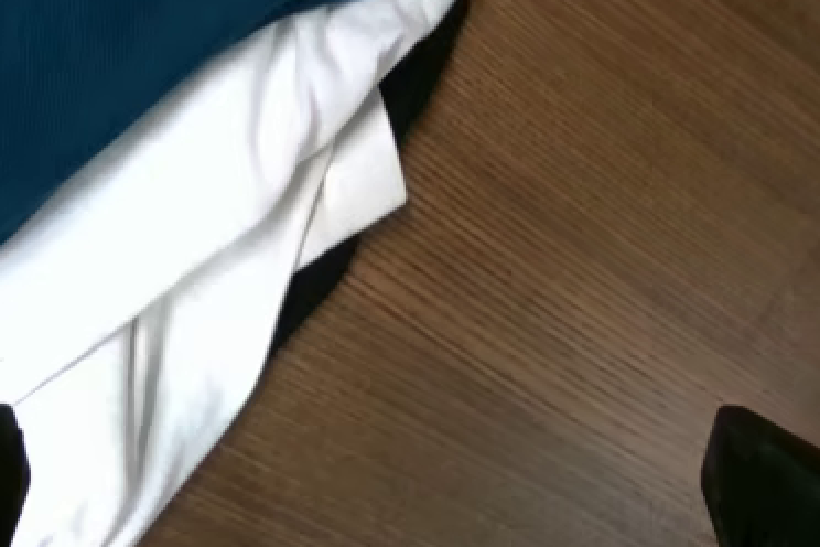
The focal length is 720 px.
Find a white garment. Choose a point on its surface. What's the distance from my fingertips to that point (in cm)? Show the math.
Where the fingertips would meet: pixel (364, 443), depth ≈ 9.5 cm
White garment: pixel (245, 177), depth ≈ 17.0 cm
Forward = object depth − fingertip depth = 17.0 − 9.5 = 7.5 cm
Right of the fingertips ≈ -2.9 cm
Down from the fingertips ≈ -3.7 cm
Straight-line distance = √(forward² + right² + down²) = √(7.5² + (-2.9)² + (-3.7)²) = 8.9 cm
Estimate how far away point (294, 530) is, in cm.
20.5
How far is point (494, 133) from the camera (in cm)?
21.3
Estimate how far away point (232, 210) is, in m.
0.17
